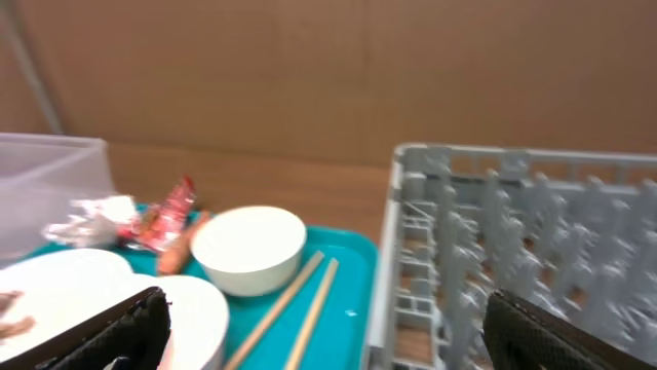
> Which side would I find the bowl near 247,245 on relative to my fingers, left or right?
left
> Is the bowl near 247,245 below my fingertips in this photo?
no
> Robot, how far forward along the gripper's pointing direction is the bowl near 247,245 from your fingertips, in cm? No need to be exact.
roughly 24 cm
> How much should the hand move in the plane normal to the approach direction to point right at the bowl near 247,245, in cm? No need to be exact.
left by 9 cm; down by 15 cm
